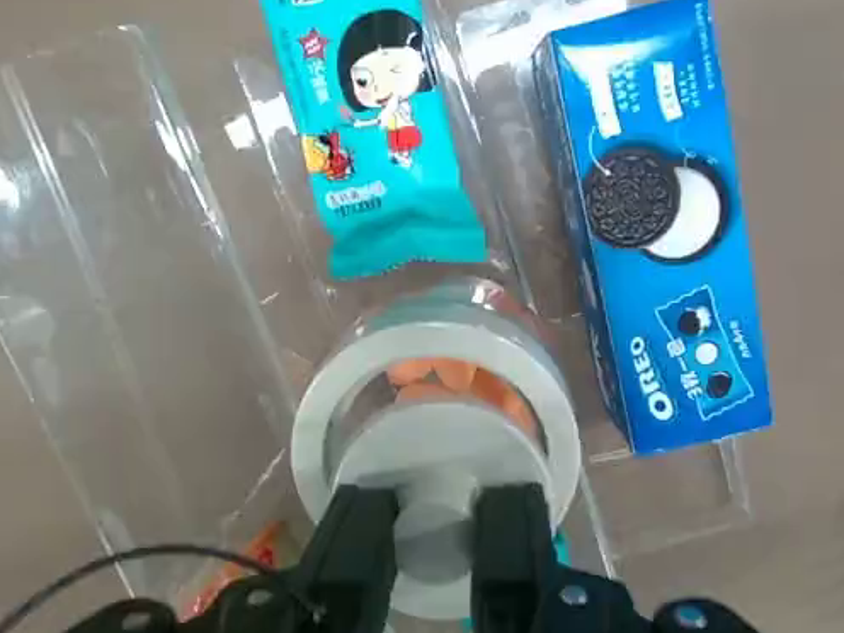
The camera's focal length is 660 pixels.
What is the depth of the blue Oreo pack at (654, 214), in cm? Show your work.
Actual size ≈ 17.1 cm
Endpoints: (617, 16), (697, 441)
Size in the image = √((697 − 617)² + (441 − 16)²) = 432 px
Depth = focal length × actual size / size in the image = 660 × 17.1 / 432 = 26.1 cm
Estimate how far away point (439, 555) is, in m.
0.147
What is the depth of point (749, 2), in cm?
31.8
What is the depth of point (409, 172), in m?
0.207
